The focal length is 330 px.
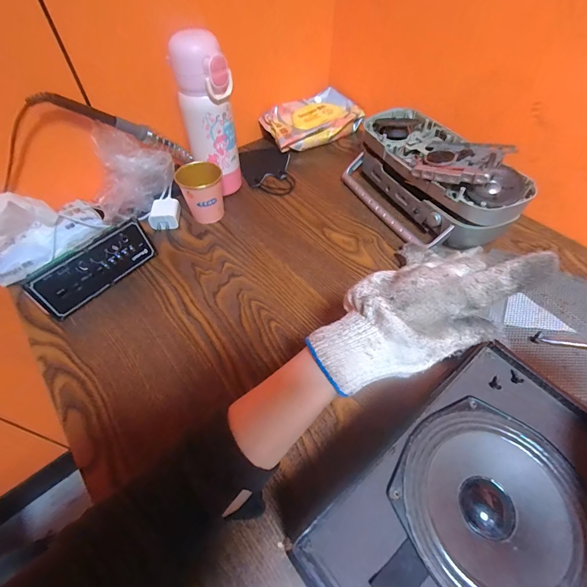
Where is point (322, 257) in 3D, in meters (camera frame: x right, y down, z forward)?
(0.043, -0.053, 0.475)

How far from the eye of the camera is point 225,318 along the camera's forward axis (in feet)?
1.362

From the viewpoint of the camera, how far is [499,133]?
508 millimetres

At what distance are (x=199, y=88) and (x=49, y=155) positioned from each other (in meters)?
0.246

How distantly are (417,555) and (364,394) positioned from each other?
0.156m

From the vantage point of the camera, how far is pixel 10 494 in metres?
0.871

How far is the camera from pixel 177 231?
0.508 m

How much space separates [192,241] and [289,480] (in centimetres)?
35.3

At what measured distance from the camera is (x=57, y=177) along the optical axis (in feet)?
1.649

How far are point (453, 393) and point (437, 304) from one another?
3.71 inches

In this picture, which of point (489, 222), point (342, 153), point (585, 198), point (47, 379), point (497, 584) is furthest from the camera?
point (342, 153)

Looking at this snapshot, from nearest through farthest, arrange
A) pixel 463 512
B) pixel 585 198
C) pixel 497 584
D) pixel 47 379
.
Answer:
pixel 497 584
pixel 463 512
pixel 47 379
pixel 585 198

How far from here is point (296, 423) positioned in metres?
0.244

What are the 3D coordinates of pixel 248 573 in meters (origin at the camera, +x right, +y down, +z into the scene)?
(-0.038, 0.232, 0.269)

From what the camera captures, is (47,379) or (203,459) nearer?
(203,459)

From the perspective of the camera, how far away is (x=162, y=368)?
376 mm

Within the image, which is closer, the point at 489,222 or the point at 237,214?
the point at 489,222

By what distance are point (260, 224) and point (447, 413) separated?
37.7cm

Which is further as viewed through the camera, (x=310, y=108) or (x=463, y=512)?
(x=310, y=108)

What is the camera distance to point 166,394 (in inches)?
14.13

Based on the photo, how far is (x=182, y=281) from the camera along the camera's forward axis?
0.450 meters

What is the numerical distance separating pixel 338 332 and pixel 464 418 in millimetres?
123

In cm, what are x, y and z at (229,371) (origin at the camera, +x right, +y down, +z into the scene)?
(-7.2, 8.8, 36.9)
